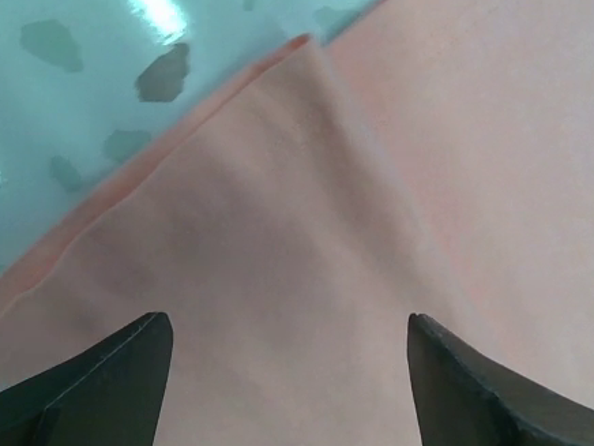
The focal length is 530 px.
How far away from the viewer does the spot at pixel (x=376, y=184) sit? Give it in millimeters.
187
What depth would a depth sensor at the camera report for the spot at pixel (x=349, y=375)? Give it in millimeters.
201
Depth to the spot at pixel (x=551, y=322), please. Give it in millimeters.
226
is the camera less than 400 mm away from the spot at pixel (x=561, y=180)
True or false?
true
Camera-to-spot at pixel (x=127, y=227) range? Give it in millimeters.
164
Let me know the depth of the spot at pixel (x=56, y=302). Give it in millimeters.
164
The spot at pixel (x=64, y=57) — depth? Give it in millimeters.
151
